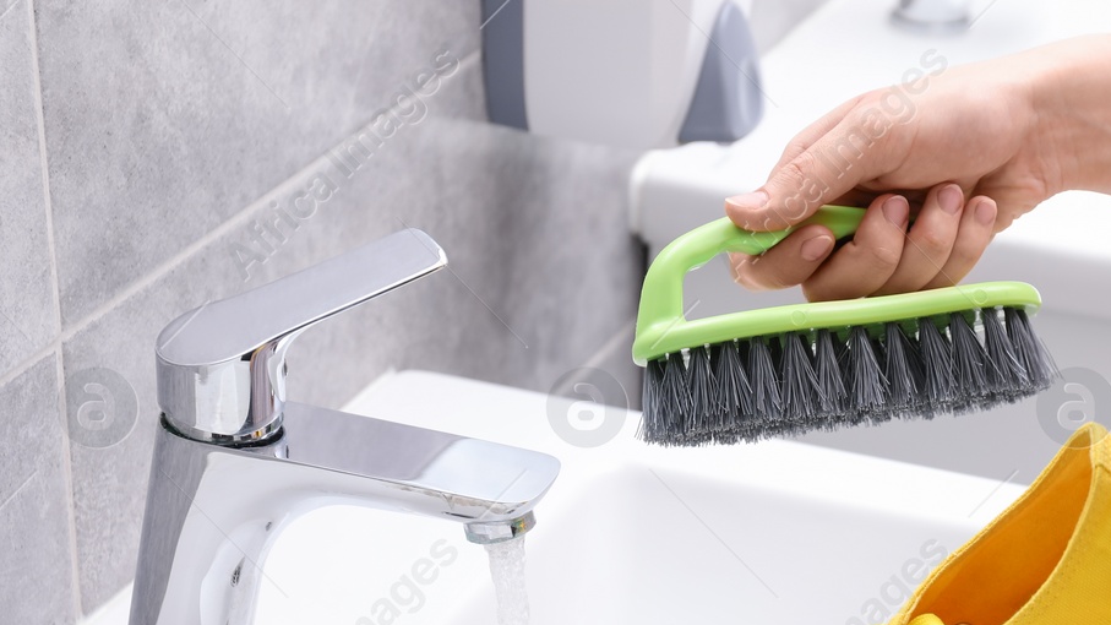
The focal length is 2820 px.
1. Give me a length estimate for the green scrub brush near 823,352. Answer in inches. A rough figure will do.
6
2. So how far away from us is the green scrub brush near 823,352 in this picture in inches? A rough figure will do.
39
